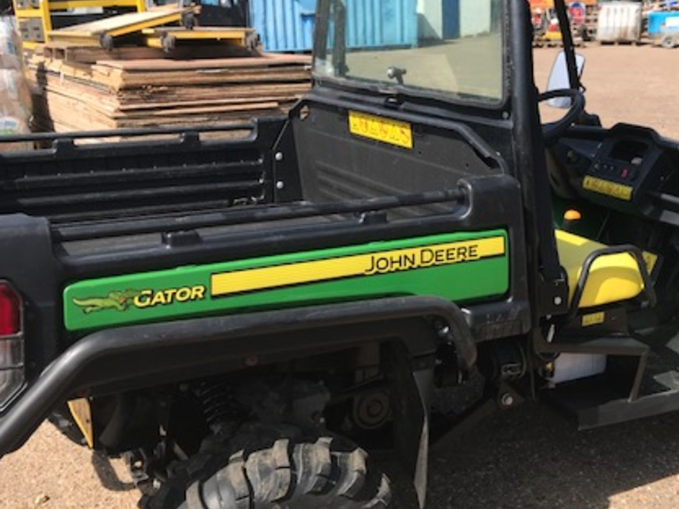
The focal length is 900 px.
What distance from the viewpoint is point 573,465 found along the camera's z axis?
365 cm

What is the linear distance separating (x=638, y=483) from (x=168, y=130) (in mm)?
2407

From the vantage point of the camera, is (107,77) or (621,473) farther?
(107,77)

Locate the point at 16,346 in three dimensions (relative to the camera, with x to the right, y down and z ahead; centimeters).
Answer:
(-77, 22, 219)

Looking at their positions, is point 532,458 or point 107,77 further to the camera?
point 107,77

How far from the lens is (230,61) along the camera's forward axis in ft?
23.7

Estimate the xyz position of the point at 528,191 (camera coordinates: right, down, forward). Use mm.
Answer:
(570, -190, 2689)

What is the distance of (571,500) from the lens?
11.2 ft

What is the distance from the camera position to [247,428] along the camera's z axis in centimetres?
258

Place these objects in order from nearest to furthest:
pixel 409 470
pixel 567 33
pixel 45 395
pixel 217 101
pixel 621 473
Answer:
pixel 45 395, pixel 409 470, pixel 621 473, pixel 567 33, pixel 217 101

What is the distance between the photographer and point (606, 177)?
377 centimetres

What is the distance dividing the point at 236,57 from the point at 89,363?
6470 mm

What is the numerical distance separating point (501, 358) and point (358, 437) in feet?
2.01

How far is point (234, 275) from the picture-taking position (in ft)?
7.67

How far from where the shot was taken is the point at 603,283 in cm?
302

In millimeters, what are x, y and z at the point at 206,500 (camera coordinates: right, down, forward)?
(-350, 650, 2395)

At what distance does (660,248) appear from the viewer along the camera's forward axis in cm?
374

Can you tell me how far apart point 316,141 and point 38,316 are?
1.84 metres

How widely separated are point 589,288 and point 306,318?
43.7 inches

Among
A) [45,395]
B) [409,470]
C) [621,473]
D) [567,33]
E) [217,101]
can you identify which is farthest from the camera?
[217,101]

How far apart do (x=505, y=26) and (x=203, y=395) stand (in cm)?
146

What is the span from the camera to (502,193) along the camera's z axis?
8.59ft
